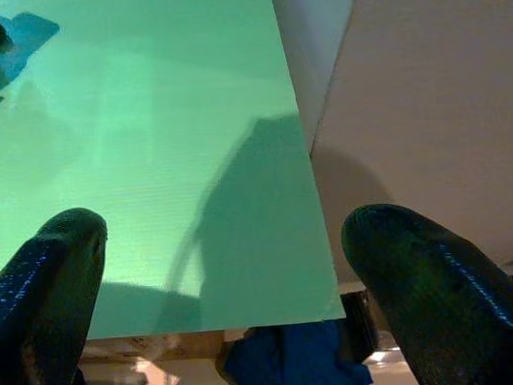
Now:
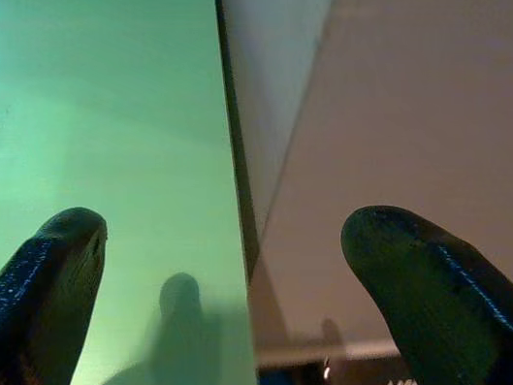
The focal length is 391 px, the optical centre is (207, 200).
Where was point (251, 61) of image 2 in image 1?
[296, 6]
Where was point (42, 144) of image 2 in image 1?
[133, 86]
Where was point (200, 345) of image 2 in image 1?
[274, 220]
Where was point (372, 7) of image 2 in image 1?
out of view
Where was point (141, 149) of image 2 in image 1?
[212, 85]
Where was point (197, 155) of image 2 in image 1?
[258, 87]
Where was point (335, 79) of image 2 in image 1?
[370, 12]
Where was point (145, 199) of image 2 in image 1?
[221, 122]
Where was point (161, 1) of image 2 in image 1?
out of view
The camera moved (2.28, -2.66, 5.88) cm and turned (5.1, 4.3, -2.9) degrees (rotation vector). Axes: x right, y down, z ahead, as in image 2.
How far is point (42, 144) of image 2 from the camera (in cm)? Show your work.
In image 1: (133, 86)
Lens distortion: small
Corrected for the turn = (133, 86) rotated by (-5.1, -4.3, 2.9) degrees = (109, 117)
Disparity in x = 109 - 42 = 67 px
Pixels from centre = 109 - 207 = -98 px
Depth = (focal length * move right - pixels from centre * move ahead) / disparity = (391 * 2.28 - (-98) * 5.88) / 67 = (891.48 - (-576.24)) / 67 = 1467.72 / 67 = 21.9 cm
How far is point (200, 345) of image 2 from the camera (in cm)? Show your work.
In image 1: (274, 220)
Lens distortion: small
Corrected for the turn = (274, 220) rotated by (-5.1, -4.3, 2.9) degrees = (243, 257)
Disparity in y = 257 - 345 = -88 px
Pixels from centre = 257 - 200 = 57 px
Depth = (focal length * move down - pixels from centre * move ahead) / disparity = (391 * (-2.66) - 57 * 5.88) / (-88) = (-1040.06 - 335.16) / (-88) = -1375.22 / (-88) = 15.6 cm
